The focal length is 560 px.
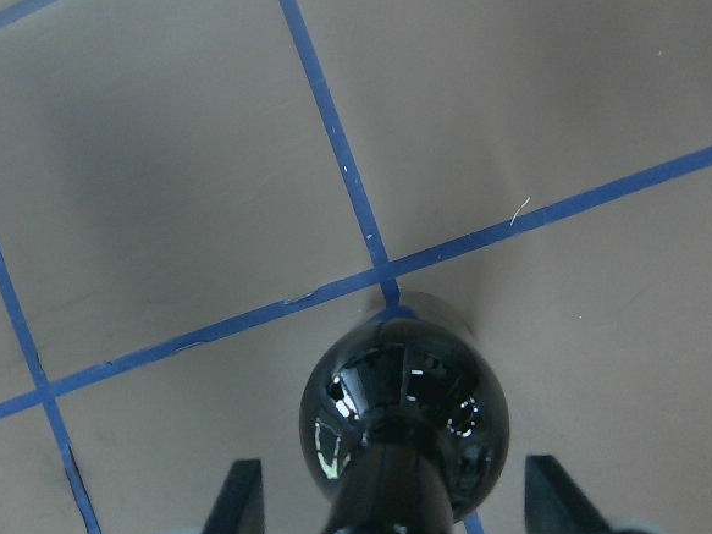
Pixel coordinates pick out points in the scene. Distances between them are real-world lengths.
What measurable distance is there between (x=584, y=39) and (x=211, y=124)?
0.225 metres

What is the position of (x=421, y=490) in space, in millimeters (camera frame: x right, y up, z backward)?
(15, -52, -131)

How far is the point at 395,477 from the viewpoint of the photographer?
0.134 metres

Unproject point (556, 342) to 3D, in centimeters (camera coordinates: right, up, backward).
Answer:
(11.8, -4.5, -33.2)

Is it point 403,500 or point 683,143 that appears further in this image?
point 683,143

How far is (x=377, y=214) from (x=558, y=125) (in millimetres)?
116

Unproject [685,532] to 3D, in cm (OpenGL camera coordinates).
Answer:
(19.3, -15.5, -32.8)

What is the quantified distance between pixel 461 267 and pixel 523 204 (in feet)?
0.167

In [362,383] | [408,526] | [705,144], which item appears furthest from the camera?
[705,144]

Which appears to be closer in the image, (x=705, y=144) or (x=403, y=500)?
(x=403, y=500)

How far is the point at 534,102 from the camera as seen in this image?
0.326m

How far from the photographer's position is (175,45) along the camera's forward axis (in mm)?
352

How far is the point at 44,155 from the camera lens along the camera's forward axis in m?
0.368

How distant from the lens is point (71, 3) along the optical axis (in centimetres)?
36.0

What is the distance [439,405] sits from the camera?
0.182 meters

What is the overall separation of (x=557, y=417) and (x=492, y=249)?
10.6 cm

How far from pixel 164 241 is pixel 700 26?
0.338m

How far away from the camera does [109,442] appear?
1.223 feet

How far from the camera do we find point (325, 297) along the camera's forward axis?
348mm

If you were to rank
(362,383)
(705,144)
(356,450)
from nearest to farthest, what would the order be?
(356,450)
(362,383)
(705,144)

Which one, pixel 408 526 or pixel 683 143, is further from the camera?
pixel 683 143

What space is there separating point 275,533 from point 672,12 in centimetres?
39.0

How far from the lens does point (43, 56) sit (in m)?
0.364
